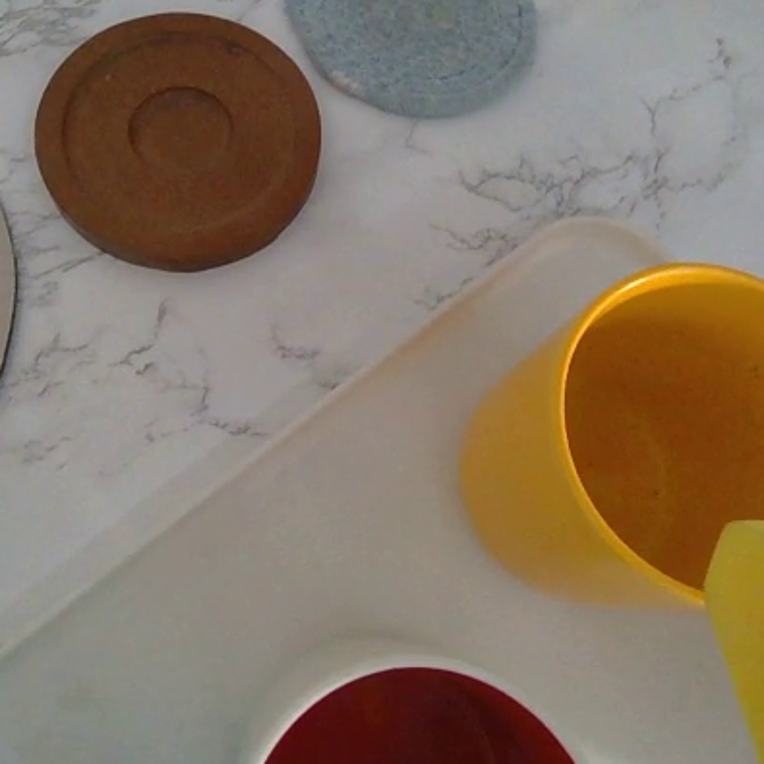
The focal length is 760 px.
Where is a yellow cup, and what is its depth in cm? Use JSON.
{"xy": [697, 403], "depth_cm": 23.3}
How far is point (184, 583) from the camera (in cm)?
24.3
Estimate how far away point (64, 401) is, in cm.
26.2
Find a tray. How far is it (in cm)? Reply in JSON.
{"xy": [335, 538], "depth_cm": 25.1}
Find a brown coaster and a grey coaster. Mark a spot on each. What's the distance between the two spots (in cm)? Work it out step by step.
Brown coaster: at (176, 124), depth ≈ 29.5 cm
Grey coaster: at (409, 8), depth ≈ 32.5 cm
Offset in the image plane ≈ 11.0 cm
Depth offset = 32.5 - 29.5 = 3.0 cm
Straight-line distance = √(offset in the image plane² + depth offset²) = √(11.0² + 3.0²) = 11.4 cm
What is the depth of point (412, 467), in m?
0.26
